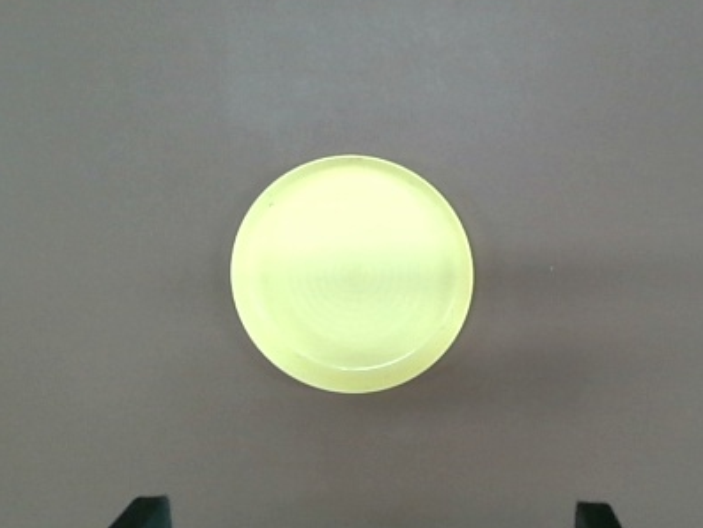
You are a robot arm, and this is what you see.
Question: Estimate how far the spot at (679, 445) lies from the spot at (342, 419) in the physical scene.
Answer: 28.0 centimetres

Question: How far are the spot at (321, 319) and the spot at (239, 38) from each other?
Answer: 22.3 centimetres

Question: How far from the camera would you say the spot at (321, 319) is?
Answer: 55.0 centimetres

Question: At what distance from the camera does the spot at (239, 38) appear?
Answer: 52.4 centimetres

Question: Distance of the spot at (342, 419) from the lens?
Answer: 56.5 centimetres

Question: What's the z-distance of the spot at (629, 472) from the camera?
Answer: 54.9 centimetres

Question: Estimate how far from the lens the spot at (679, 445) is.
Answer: 54.2 centimetres

